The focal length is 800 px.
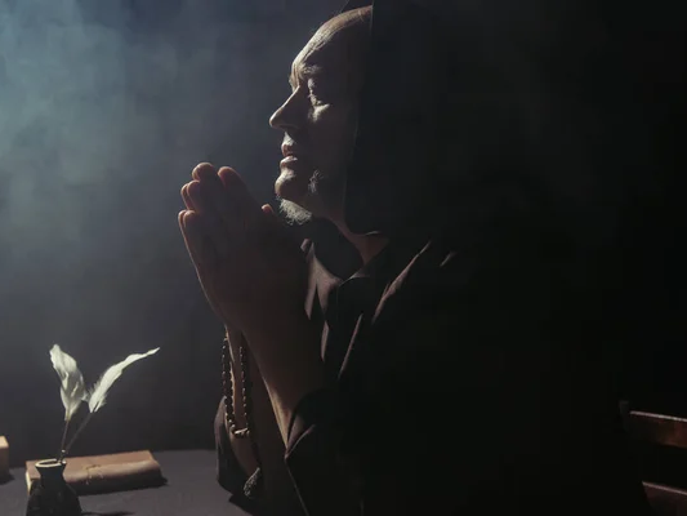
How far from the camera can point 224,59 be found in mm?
1875

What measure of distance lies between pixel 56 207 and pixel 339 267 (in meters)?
1.04

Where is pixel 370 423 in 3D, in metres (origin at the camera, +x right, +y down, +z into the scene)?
(0.03, 0.15, 0.74)

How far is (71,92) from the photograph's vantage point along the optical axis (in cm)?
184

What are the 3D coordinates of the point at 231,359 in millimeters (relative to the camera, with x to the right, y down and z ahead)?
(-149, 135, 1062)

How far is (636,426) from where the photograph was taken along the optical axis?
1.03m

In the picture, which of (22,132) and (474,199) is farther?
(22,132)

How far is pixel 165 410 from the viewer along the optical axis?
1.91 meters

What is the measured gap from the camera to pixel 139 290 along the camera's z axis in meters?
1.90

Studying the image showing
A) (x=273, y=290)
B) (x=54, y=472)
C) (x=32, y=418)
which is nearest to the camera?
(x=273, y=290)

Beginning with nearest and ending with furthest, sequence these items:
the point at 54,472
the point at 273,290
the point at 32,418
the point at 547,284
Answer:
1. the point at 547,284
2. the point at 273,290
3. the point at 54,472
4. the point at 32,418

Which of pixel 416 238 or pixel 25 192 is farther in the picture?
pixel 25 192

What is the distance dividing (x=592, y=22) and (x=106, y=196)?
4.09 ft

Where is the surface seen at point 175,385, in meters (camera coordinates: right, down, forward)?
(-0.40, 0.31, 1.92)

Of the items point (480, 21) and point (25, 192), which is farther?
point (25, 192)

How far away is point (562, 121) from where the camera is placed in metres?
0.96

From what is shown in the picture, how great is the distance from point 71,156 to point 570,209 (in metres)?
1.28

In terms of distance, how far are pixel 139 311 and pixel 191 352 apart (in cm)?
16

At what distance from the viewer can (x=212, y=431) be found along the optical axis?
193 centimetres

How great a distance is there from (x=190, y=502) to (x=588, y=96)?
0.86 metres

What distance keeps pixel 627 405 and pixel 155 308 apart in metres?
1.19

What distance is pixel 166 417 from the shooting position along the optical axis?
1.91 m

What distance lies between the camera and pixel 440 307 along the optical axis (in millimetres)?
744
